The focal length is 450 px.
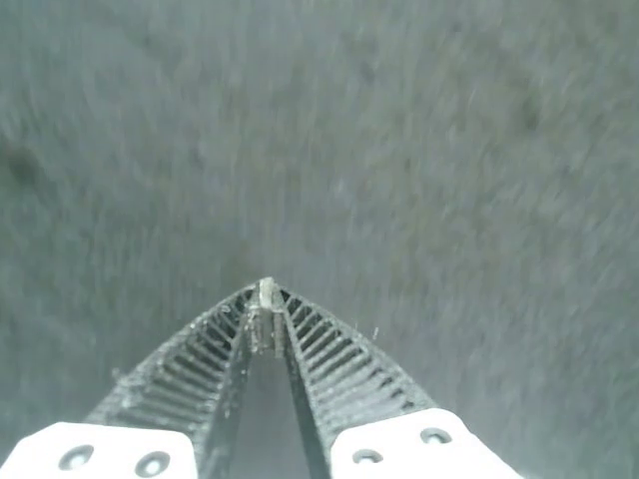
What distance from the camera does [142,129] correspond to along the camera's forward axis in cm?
14.4

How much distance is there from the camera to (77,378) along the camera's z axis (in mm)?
127

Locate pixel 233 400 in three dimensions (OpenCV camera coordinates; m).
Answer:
(-0.016, 0.036, 0.097)

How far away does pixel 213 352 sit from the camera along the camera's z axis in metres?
0.102

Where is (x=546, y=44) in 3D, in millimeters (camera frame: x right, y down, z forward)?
(83, -65, 158)

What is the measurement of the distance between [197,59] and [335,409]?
113 millimetres

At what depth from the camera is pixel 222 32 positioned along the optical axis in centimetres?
14.4

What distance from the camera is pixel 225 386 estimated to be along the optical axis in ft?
0.303

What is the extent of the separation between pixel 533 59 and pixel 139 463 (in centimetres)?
16.7

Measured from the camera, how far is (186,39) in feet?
0.467

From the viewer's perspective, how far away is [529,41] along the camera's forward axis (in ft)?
0.516

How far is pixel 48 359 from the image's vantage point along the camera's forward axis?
0.127m

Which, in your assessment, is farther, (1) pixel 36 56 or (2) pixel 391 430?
(1) pixel 36 56

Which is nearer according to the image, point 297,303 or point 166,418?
point 166,418

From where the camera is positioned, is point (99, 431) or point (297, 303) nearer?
point (99, 431)

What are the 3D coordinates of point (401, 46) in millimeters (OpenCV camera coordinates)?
(31, -62, 153)

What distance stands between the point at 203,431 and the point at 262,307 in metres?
0.038

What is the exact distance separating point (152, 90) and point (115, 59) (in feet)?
0.045

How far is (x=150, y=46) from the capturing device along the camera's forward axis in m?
0.141
